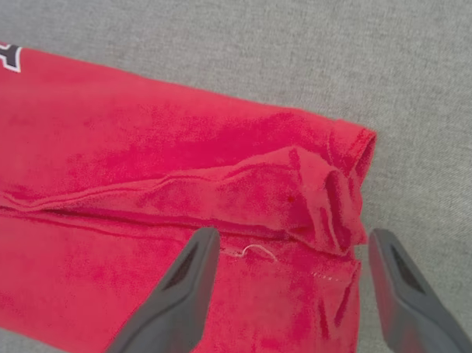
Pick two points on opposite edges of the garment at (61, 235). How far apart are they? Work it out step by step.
Real span ≈ 14.9 cm
Edge pixels: (37, 339), (100, 67)
Apparent span = sqrt((100 - 37)^2 + (339 - 67)^2) = 279 px
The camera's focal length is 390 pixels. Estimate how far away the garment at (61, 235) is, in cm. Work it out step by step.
Depth = focal length * real span / apparent span = 390 * 14.9 / 279 = 20.8 cm
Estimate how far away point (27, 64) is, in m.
0.23
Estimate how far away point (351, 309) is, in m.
0.16
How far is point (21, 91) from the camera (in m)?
0.22
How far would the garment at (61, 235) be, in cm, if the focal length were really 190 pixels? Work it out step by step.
Depth = focal length * real span / apparent span = 190 * 14.9 / 279 = 10.1 cm
